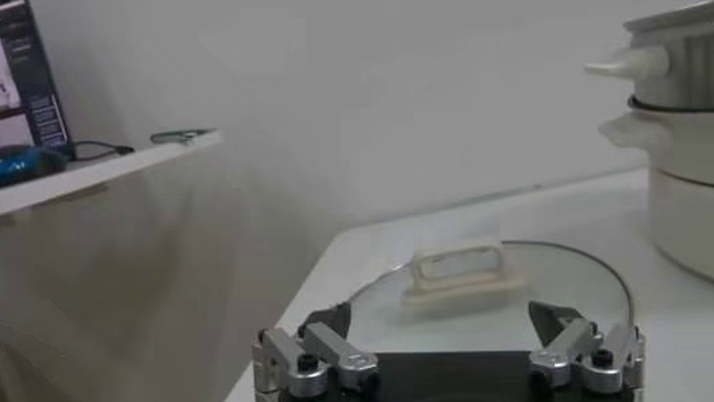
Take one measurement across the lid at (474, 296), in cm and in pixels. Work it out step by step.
True size ≈ 28.6 cm
Opposite edges: (351, 299), (627, 294)
Apparent size = √((627 − 351)² + (299 − 294)²) = 276 px
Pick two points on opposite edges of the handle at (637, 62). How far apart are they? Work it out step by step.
True size ≈ 5.5 cm
Opposite edges: (598, 62), (668, 62)
Apparent size = 668 − 598 = 70 px
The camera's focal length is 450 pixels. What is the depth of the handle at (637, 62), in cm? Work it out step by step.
Distance from the camera = focal length × true size ÷ apparent size = 450 × 5.5 ÷ 70 = 35.4 cm
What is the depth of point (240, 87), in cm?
73.1
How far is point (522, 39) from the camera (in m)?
0.659
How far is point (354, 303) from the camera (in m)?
0.496
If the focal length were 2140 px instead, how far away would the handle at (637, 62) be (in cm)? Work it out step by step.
Distance from the camera = focal length × true size ÷ apparent size = 2140 × 5.5 ÷ 70 = 168.1 cm
